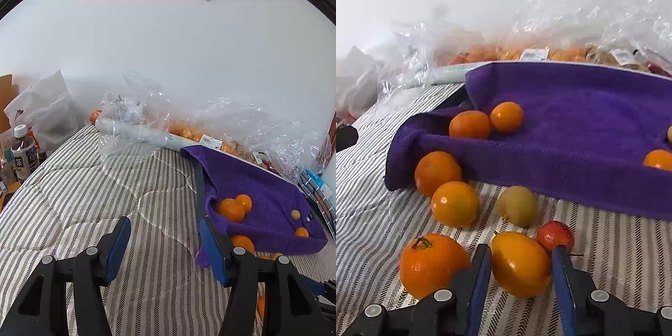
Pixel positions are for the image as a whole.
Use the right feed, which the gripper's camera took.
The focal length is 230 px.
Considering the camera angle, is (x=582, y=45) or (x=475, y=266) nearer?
(x=475, y=266)

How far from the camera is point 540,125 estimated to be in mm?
242

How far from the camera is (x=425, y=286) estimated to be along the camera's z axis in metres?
0.105

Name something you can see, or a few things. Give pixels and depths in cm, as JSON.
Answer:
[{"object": "purple towel", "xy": [594, 112], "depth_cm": 24.9}, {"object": "greenish-yellow fruit", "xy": [517, 206], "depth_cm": 14.8}, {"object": "small red fruit", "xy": [555, 235], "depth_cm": 12.8}, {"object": "yellow-orange fruit", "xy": [520, 263], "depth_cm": 10.0}]

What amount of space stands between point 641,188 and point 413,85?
0.377 m

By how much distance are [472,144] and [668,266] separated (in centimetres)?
16.6

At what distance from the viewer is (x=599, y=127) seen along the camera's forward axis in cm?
22.6

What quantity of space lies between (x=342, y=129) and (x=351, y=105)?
45.2 cm

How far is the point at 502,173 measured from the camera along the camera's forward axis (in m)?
0.179

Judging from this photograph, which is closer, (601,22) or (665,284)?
(665,284)

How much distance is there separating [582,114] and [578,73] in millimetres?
86

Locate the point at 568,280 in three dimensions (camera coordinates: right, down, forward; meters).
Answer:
(0.025, 0.044, 0.081)

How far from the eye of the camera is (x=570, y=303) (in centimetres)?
7.0

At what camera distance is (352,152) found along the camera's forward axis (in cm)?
29.5

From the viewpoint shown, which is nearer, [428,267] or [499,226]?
[428,267]

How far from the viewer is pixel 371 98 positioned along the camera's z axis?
533 millimetres

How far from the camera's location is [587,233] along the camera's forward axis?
0.145 metres

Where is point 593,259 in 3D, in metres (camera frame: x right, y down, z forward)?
(0.055, 0.056, 0.129)
